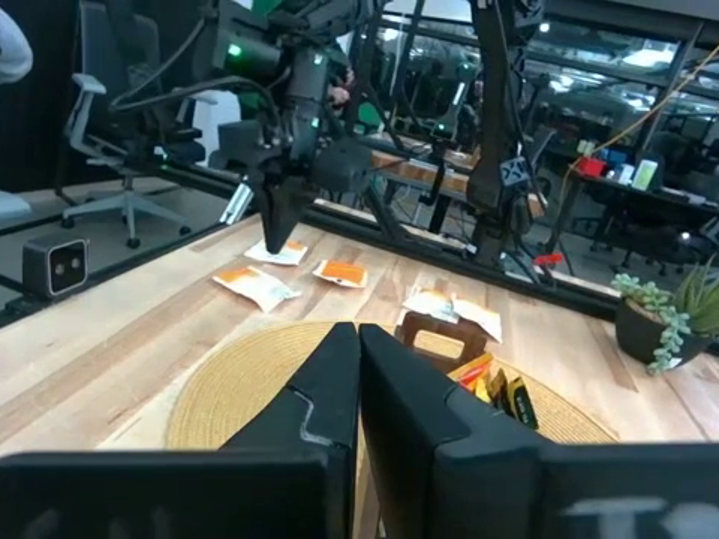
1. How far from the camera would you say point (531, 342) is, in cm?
58.9 cm.
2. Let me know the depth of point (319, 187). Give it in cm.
46.7 cm.
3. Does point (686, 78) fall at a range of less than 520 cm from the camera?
Yes.
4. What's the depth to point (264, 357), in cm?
41.5 cm.
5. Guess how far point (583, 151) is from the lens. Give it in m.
3.805 m.
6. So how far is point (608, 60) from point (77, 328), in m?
4.633 m.
